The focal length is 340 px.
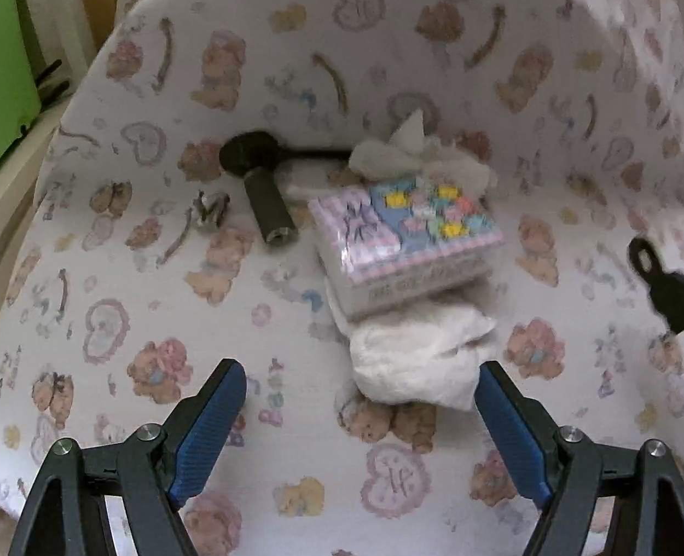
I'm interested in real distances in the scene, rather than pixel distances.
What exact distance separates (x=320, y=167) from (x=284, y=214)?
48 mm

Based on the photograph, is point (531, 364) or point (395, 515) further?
point (531, 364)

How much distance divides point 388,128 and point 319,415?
157 mm

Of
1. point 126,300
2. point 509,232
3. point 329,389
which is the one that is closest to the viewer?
point 329,389

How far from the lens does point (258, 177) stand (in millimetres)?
178

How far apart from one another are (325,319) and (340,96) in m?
0.120

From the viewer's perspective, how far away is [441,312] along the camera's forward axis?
0.443ft

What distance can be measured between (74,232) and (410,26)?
0.240m

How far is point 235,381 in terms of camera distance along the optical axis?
0.108 meters

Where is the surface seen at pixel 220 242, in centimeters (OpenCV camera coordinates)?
(-6.3, -1.8, 16.7)

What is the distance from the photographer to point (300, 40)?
0.138 meters

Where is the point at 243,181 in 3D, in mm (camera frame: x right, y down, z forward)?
(-56, -54, 180)

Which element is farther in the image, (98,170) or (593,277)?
(98,170)

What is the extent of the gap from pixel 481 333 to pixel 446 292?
2.7 centimetres

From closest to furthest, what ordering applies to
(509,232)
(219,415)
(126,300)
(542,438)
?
(542,438)
(219,415)
(126,300)
(509,232)

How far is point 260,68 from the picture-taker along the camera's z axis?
14.8 centimetres

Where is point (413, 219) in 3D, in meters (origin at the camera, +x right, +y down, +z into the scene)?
(0.029, -0.024, 0.133)

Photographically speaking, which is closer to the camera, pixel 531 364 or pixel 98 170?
pixel 531 364

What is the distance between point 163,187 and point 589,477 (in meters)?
0.244

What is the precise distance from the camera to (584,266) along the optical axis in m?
0.157

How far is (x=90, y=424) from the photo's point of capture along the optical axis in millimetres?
113

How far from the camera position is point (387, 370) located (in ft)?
0.372

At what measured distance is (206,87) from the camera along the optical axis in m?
0.151
